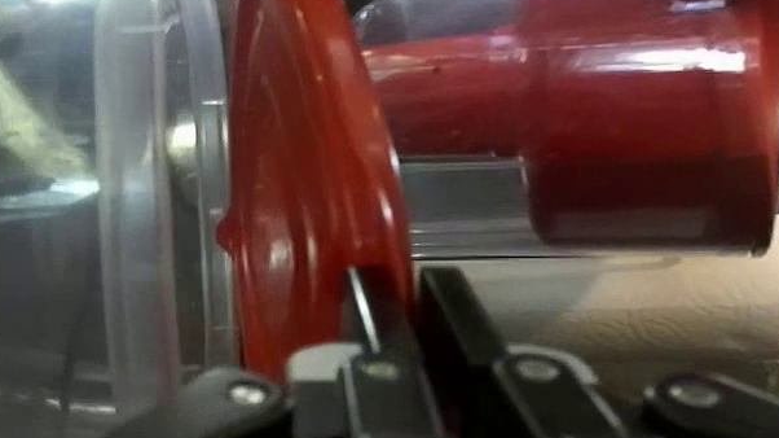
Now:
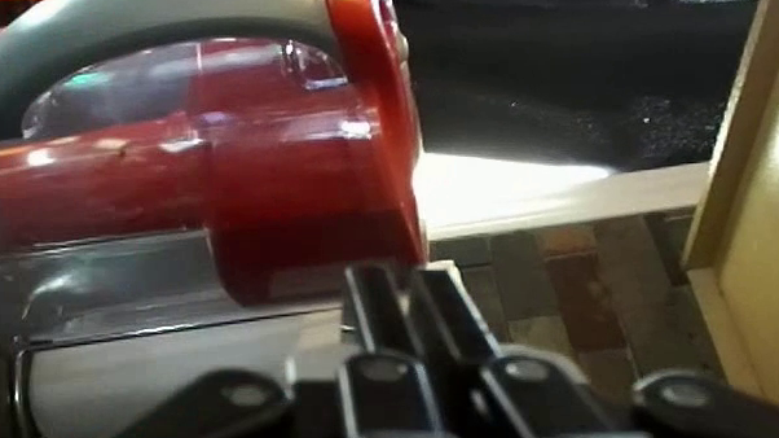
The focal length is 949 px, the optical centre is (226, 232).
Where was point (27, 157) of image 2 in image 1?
hidden
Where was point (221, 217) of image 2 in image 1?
[544, 148]
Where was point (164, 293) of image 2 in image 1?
[464, 221]
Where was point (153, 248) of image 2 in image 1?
[460, 173]
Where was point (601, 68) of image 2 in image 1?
out of view
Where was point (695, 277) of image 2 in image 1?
out of view
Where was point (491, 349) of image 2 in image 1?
on the gripper
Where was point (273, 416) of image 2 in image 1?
on the gripper
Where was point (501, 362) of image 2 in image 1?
on the gripper
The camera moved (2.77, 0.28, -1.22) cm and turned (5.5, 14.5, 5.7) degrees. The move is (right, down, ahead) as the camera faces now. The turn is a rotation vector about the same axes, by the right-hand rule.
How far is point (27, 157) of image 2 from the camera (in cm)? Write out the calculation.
Match in image 1: hidden, so can't triangulate
Estimated depth ≈ 42.2 cm
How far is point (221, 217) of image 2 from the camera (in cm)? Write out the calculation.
Match in image 1: (544, 148)
Lens distortion: small
With the camera's turn undone = (544, 148) rotated by (-5.5, -14.5, -5.7) degrees = (287, 224)
Disparity in x = 287 − 221 = 66 px
Pixels from centre = 287 − 226 = 61 px
Depth = (focal length × move right − pixels from centre × move ahead) / disparity = (949 × 2.77 − 61 × (-1.22)) / 66 = (2628.73 − (-74.42)) / 66 = 2703.15 / 66 = 41.0 cm
